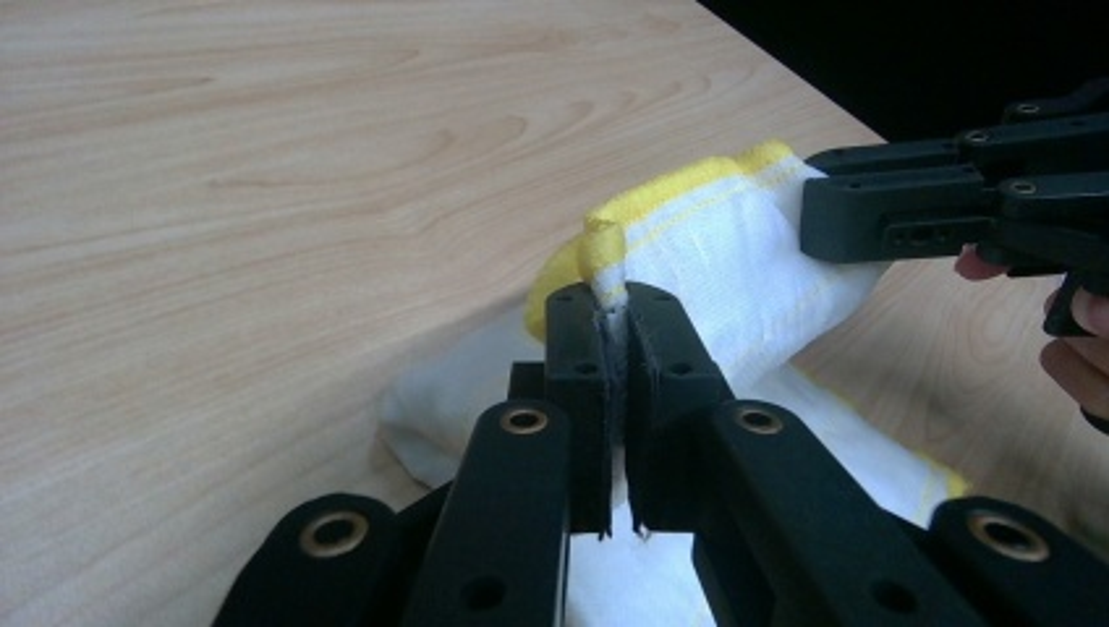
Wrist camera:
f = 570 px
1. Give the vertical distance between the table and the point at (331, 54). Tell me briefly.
Its height is 0.000 metres.
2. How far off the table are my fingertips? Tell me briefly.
I'd estimate 0.064 metres.
